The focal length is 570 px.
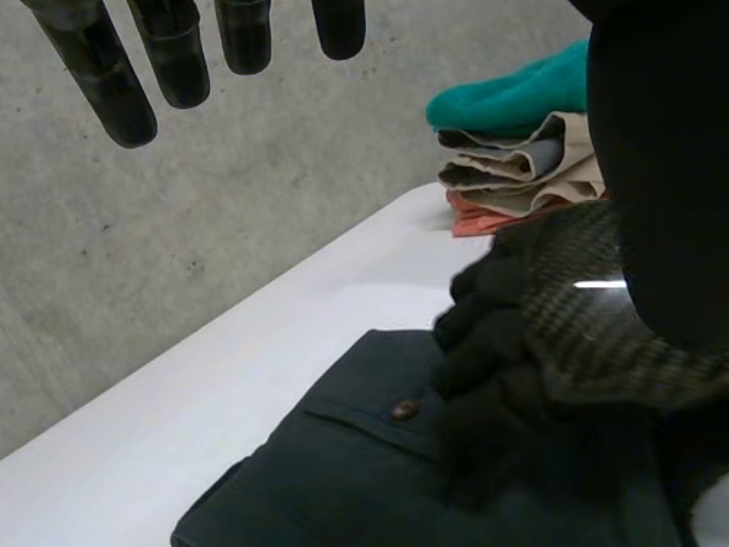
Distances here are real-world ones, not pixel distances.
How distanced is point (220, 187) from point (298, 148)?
0.143 metres

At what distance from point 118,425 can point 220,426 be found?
0.151m

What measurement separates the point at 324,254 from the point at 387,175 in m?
0.216

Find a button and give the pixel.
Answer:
[403,409]

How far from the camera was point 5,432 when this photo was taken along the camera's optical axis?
1.966ft

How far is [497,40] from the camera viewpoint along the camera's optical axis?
45.98 inches

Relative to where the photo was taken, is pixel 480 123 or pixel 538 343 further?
pixel 480 123

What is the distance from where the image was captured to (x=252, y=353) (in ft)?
1.952

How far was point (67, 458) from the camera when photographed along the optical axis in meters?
0.532

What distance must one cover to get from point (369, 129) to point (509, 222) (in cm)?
39.3

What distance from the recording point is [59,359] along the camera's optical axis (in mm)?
633

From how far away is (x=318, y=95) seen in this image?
2.858 feet

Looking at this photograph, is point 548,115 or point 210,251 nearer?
point 548,115

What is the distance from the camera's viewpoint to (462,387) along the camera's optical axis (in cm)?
23.5

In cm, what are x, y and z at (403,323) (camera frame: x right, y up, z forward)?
(3.5, -4.5, 52.5)

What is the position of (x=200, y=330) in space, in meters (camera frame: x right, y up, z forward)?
(-0.211, -0.073, 0.735)

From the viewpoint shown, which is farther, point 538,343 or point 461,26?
point 461,26

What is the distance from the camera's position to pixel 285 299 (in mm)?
717
